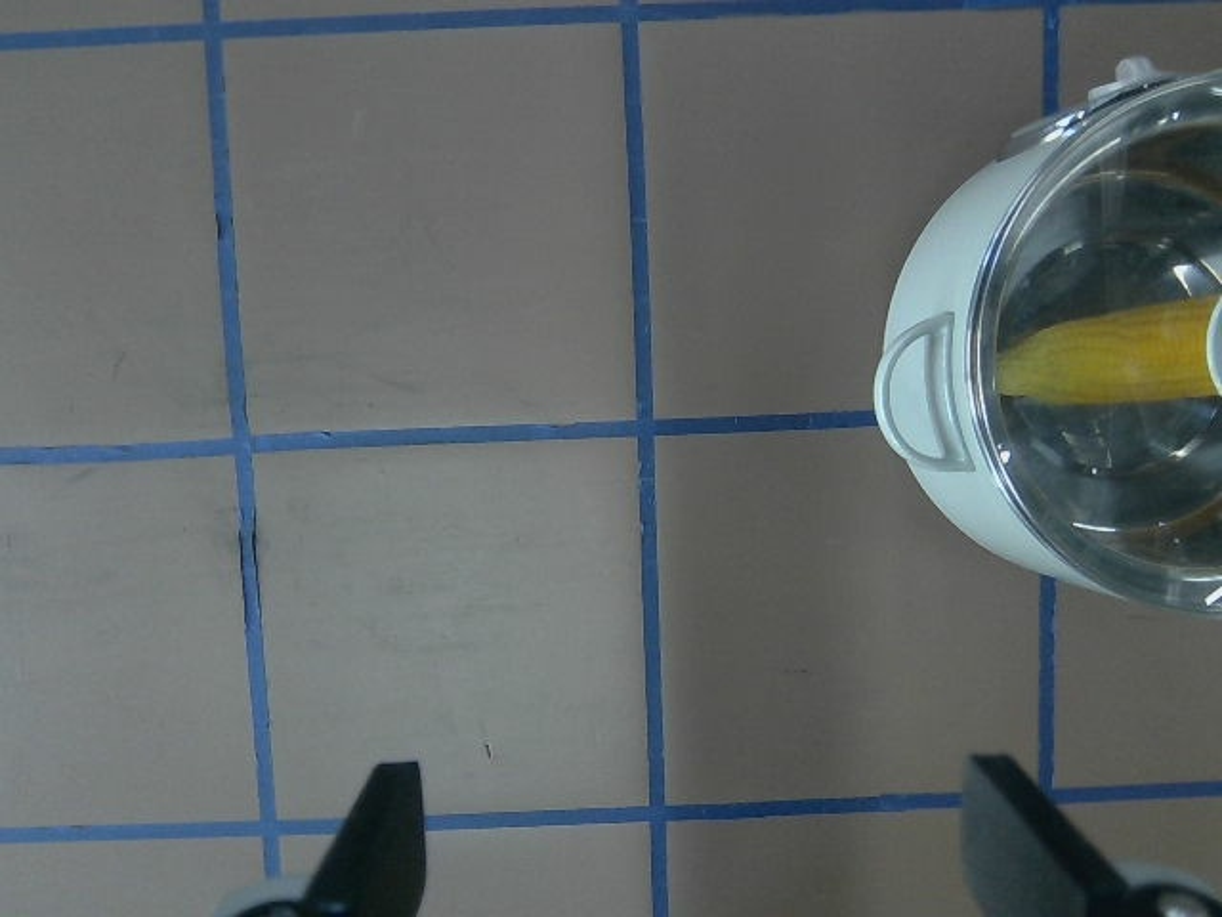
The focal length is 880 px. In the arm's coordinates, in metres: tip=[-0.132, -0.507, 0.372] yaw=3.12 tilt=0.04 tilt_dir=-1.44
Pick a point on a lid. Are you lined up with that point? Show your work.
Lid: at (1096, 329)
Where the gripper would land: (641, 514)
Gap right in the picture ≈ 0.226 m
Gap up in the picture ≈ 0.102 m
Picture right, in the arm's axes = (cos(yaw), sin(yaw)) = (cos(3.12), sin(3.12)) = (-1.000, 0.022)
Picture up, in the arm's axes = (-sin(yaw), cos(yaw)) = (-0.022, -1.000)
Move = gap right × picture right + gap up × picture up = 0.226 × (-1.000, 0.022) + 0.102 × (-0.022, -1.000) = (-0.228, -0.097) m
Goal = tip + move = (-0.132, -0.507) + (-0.228, -0.097) = (-0.360, -0.604) m
Length of the move = √((-0.228)² + (-0.097)²) = 0.248 m
Lined up (within 0.02 m)? 0.248 ≥ 0.02, so no
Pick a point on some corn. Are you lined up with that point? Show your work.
Corn: at (1138, 354)
Where the gripper would land: (641, 514)
Gap right in the picture ≈ 0.244 m
Gap up in the picture ≈ 0.089 m
Picture right, in the arm's axes = (cos(yaw), sin(yaw)) = (cos(3.12), sin(3.12)) = (-1.000, 0.022)
Picture up, in the arm's axes = (-sin(yaw), cos(yaw)) = (-0.022, -1.000)
Move = gap right × picture right + gap up × picture up = 0.244 × (-1.000, 0.022) + 0.089 × (-0.022, -1.000) = (-0.246, -0.084) m
Goal = tip + move = (-0.132, -0.507) + (-0.246, -0.084) = (-0.378, -0.591) m
Length of the move = √((-0.246)² + (-0.084)²) = 0.260 m
Lined up (within 0.02 m)? 0.260 ≥ 0.02, so no
